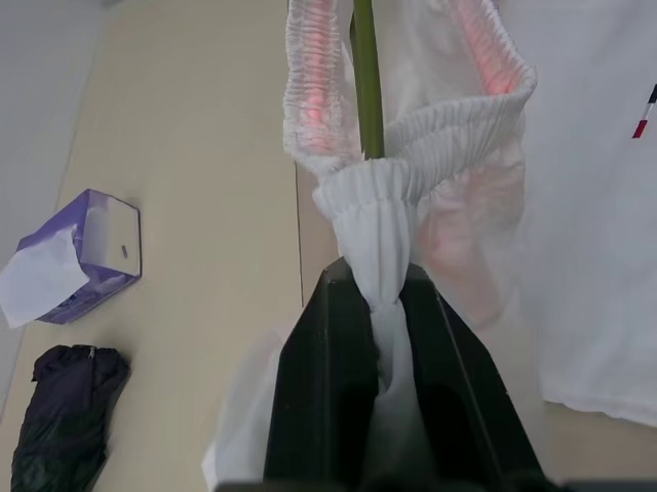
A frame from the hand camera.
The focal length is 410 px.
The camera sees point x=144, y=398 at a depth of 0.34 m.
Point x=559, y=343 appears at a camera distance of 0.20 m.
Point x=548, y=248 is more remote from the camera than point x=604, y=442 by 0.04 m.
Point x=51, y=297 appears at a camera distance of 0.38 m.
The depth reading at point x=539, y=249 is 0.22 m.
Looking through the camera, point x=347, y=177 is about 0.07 m away.
